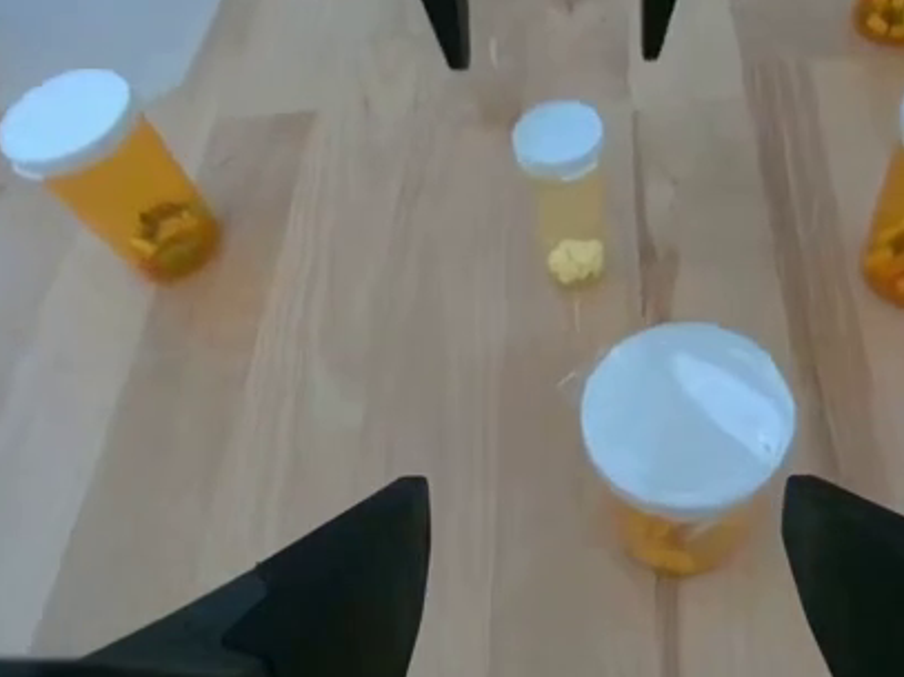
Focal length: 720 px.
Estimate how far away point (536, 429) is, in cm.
22.8
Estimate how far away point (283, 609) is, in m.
0.066
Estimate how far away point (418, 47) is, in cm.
33.2
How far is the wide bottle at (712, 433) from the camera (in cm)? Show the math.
Actual span ≈ 4.3 cm
Endpoints: (602, 480), (791, 401)
Apparent span = √((791 − 602)² + (480 − 401)²) = 205 px
Depth = focal length × actual span ÷ apparent span = 720 × 4.3 ÷ 205 = 15.1 cm
